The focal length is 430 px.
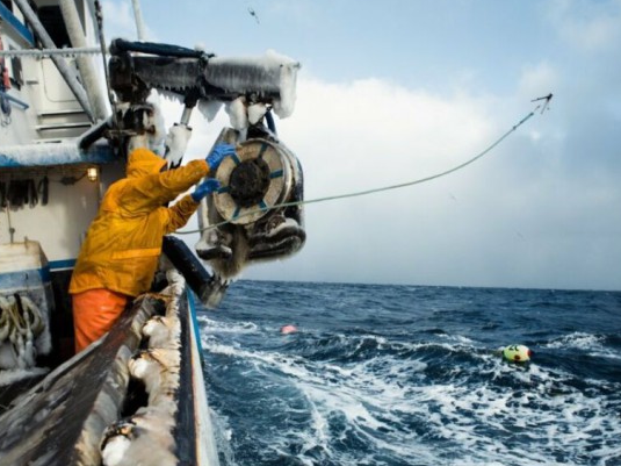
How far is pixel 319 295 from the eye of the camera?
5173cm

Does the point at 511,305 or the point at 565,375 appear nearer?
the point at 565,375

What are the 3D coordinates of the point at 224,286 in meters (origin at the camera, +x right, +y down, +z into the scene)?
(-1.08, 0.67, 5.47)

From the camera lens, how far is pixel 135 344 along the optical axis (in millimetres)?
2337

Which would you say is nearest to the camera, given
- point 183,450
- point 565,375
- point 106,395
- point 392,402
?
point 183,450

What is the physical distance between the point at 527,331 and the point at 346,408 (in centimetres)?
1745

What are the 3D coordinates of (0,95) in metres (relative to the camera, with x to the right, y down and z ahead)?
(-5.56, -2.46, 7.84)

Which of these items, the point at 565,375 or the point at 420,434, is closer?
the point at 420,434

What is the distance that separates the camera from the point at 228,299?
41353 millimetres

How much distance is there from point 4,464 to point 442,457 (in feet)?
25.7

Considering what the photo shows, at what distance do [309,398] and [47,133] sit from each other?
853 cm

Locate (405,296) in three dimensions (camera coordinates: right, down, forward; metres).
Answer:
(12.26, 8.20, 55.69)

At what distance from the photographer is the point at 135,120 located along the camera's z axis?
17.3 ft

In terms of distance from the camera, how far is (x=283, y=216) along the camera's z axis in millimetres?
4492

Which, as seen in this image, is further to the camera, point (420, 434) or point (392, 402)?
point (392, 402)

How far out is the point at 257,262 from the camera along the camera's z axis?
474 cm

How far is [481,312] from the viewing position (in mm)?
35653

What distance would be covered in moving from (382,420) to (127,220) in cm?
780

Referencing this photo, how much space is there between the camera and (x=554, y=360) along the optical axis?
51.7 feet

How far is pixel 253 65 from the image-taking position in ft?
14.6

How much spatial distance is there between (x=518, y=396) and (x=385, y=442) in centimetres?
520

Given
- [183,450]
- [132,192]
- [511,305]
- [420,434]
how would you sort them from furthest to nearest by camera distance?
[511,305], [420,434], [132,192], [183,450]

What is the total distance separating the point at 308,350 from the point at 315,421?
7.15 metres
